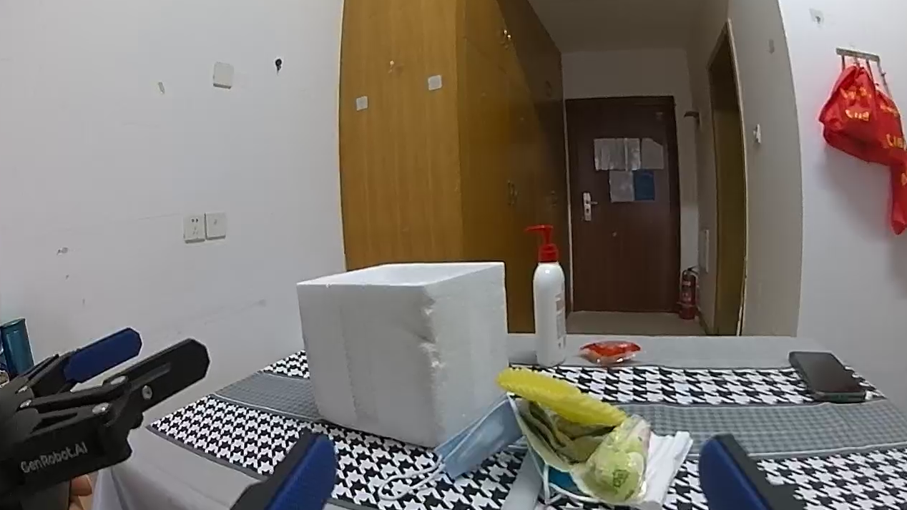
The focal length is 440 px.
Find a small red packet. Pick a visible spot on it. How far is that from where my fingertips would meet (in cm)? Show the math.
Where the fingertips would meet: at (520, 431), depth ≈ 12.9 cm
Small red packet: at (609, 349), depth ≈ 61.5 cm
Ahead = object depth − fingertip depth = 61.5 − 12.9 = 48.6 cm
Right of the fingertips ≈ 13.1 cm
Down from the fingertips ≈ 1.9 cm
Distance = √(ahead² + right² + down²) = √(48.6² + 13.1² + 1.9²) = 50.4 cm
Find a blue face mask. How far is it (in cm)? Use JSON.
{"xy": [479, 443], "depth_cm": 36.5}
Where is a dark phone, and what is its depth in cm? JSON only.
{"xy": [826, 376], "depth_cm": 46.5}
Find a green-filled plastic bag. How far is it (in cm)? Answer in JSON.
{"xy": [615, 464], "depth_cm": 30.5}
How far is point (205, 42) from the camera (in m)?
0.968
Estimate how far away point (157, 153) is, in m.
0.902
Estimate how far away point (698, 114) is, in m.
3.166
